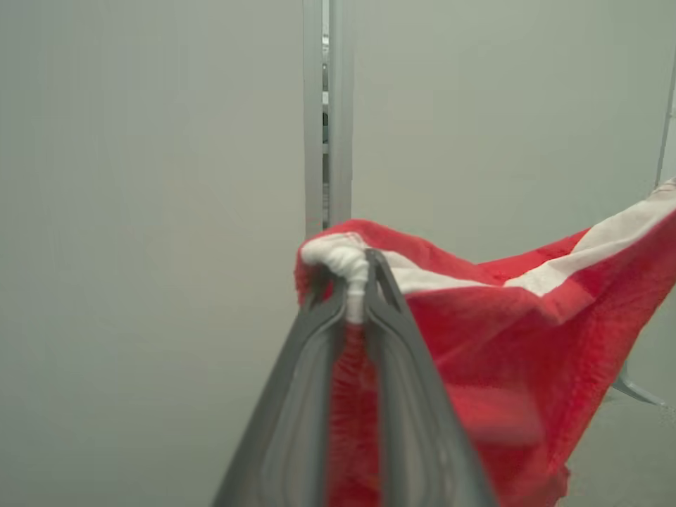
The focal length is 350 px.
(1) Camera distance of the spot at column 201, row 372, in centimeters?
Solution: 50.0 centimeters
(2) Between the spot at column 505, row 198 and the spot at column 132, row 48, which is further from where the shot was taken?
Solution: the spot at column 505, row 198
(3) Now find how far the spot at column 132, row 48 is from the spot at column 148, row 347. Use centimeters.
Solution: 37.0 centimeters
